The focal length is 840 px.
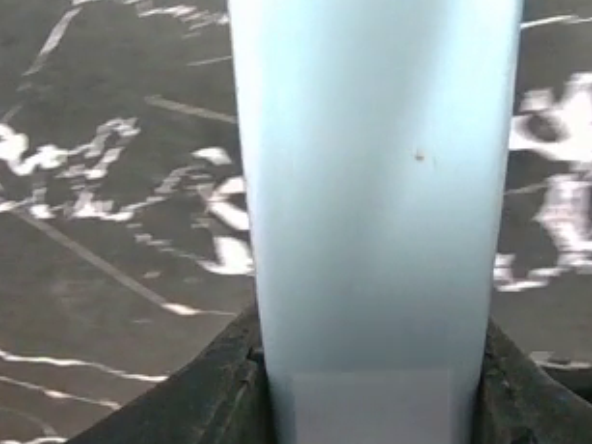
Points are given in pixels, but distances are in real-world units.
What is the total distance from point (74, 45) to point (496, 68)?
0.126 metres

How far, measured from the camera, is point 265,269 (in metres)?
0.096

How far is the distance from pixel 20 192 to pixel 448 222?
0.442 ft

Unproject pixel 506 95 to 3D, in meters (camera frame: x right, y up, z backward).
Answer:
(0.021, 0.012, -0.079)

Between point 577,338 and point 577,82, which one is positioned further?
point 577,338

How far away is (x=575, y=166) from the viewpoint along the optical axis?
17.3 centimetres

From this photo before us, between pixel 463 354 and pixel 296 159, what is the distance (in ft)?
0.114

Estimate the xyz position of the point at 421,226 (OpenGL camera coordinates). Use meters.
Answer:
(0.013, -0.001, -0.088)

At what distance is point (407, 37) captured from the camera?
74 millimetres

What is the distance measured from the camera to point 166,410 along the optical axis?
0.096 meters

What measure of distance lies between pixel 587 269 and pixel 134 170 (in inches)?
4.07

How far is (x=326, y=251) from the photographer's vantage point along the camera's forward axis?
0.091 m

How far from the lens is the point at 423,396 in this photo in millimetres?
106

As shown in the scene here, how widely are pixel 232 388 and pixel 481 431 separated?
3.7cm

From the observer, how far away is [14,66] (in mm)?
186

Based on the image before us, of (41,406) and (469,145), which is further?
(41,406)

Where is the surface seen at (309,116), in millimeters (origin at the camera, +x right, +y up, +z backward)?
(2, 10, -80)

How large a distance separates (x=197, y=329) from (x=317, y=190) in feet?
0.404

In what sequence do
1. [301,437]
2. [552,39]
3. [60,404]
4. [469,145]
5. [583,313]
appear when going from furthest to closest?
1. [60,404]
2. [583,313]
3. [552,39]
4. [301,437]
5. [469,145]

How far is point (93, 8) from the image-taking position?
0.585 feet

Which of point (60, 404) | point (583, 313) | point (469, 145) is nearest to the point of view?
point (469, 145)

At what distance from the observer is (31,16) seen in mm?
181
